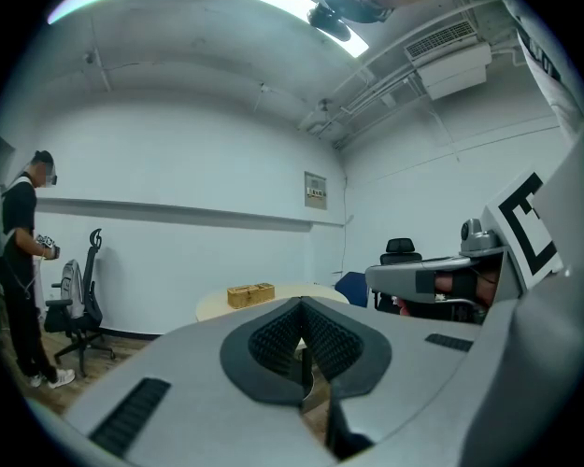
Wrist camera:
Find which of pixel (225,217) and pixel (360,122) lies farther from the camera. Answer in JSON.
Answer:
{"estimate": "pixel (360,122)"}
what depth is pixel (370,168) at
Measure in feet. Answer in JSON.
Answer:
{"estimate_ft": 6.2}
How far back from the lens is pixel (353,276), in feet? Answer in JSON.
Answer:
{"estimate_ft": 4.5}
What depth would a depth sensor at the camera report for pixel (255,116), in feet? Answer in JSON.
Answer:
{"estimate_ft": 5.1}
